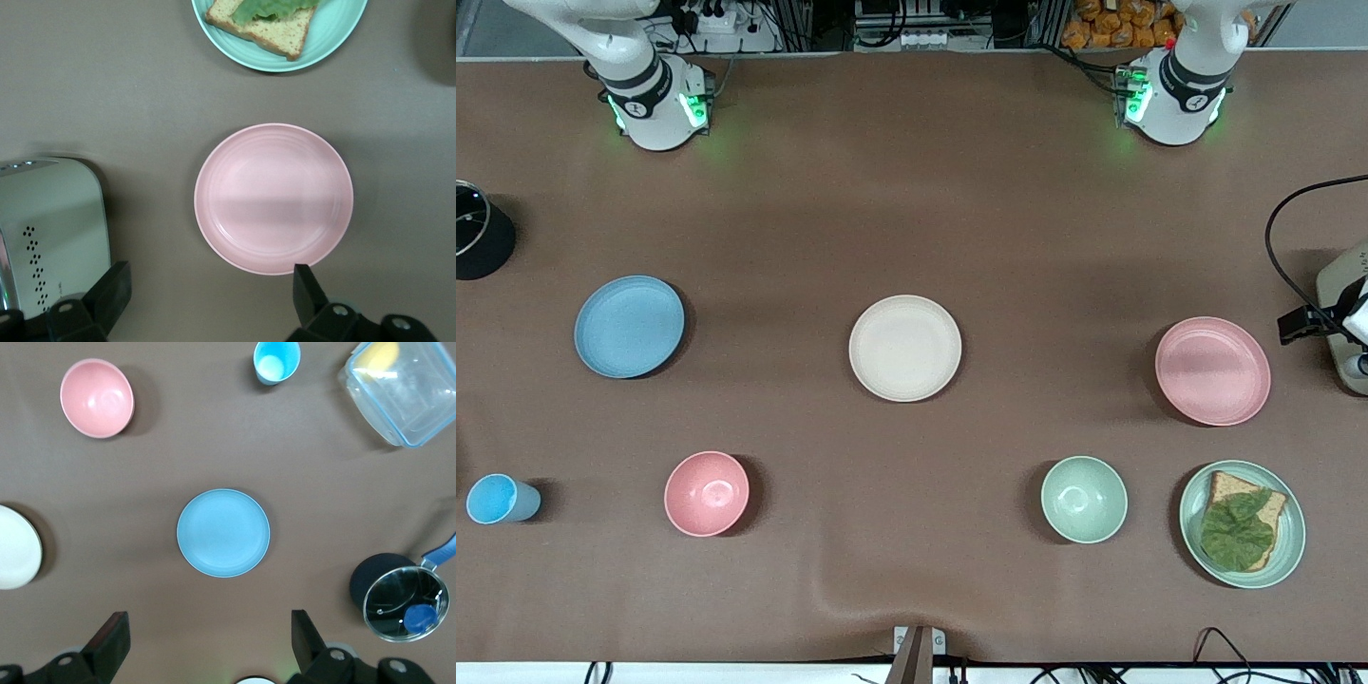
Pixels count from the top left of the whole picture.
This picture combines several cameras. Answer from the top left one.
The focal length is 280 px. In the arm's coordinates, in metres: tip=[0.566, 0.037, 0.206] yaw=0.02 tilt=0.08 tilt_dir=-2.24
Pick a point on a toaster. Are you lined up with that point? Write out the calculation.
Toaster: pixel (49, 228)
Where the gripper would land: (230, 197)
Offset right in the image: about -0.167 m
Offset up in the image: about -0.002 m
Image right, in the arm's axes = (cos(yaw), sin(yaw)) = (cos(0.02), sin(0.02)) = (1.000, 0.020)
Image up, in the arm's axes = (-sin(yaw), cos(yaw)) = (-0.020, 1.000)
Move = offset right * image right + offset up * image up = -0.167 * (1.000, 0.020) + (-0.002) * (-0.020, 1.000) = (-0.167, -0.005) m
New position = tip + move = (0.566, 0.037) + (-0.167, -0.005) = (0.399, 0.032) m
Distance to move = sqrt((-0.167)^2 + (-0.005)^2) = 0.167 m
Lined up (within 0.02 m)? 0.167 >= 0.02, so no
